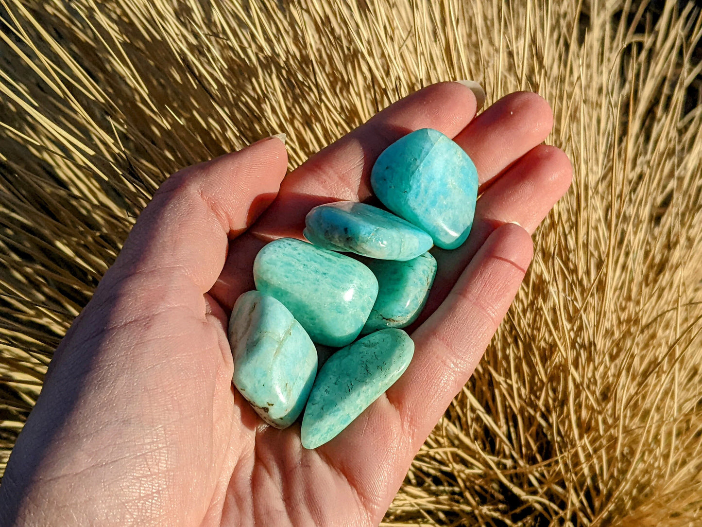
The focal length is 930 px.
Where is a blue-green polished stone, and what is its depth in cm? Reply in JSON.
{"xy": [271, 358], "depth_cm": 18.5}
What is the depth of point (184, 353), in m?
0.174
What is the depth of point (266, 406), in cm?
18.7
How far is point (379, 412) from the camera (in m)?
0.192
